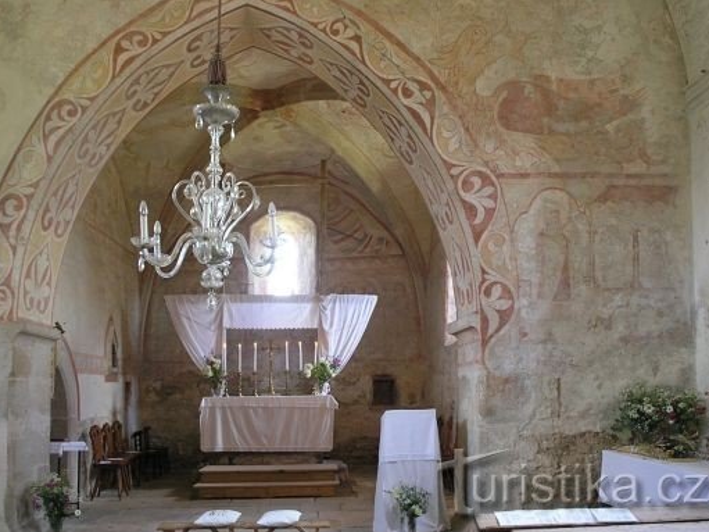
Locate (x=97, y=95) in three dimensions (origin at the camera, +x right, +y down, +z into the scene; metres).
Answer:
(-2.41, -1.60, 8.67)

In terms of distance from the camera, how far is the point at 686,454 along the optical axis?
762cm

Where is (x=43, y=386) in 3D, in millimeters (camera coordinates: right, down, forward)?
(-3058, 1188, 9089)

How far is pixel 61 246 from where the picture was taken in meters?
9.39

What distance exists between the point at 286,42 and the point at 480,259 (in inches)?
116

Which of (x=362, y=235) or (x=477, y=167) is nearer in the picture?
(x=477, y=167)

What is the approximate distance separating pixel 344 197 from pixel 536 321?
791 cm

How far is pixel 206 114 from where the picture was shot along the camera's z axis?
19.5ft

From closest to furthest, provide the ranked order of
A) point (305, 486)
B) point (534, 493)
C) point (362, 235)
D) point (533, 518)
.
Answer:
point (533, 518)
point (534, 493)
point (305, 486)
point (362, 235)

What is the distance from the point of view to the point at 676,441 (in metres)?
7.80

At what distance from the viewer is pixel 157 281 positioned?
15.6 m

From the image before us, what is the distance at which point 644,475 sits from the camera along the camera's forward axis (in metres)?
7.05

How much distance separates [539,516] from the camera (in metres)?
4.91

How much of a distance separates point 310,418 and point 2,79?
18.4 feet

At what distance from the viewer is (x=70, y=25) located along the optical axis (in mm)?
8668

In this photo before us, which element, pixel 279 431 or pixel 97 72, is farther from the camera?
pixel 279 431

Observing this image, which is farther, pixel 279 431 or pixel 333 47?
pixel 279 431

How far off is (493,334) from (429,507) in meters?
1.76

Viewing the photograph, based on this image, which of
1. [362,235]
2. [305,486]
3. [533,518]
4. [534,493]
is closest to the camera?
[533,518]

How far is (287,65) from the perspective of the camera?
1176cm

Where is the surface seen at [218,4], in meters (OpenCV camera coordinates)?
(-1.22, -2.33, 8.26)

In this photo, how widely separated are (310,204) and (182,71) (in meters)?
6.78

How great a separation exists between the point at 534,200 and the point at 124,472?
6752mm
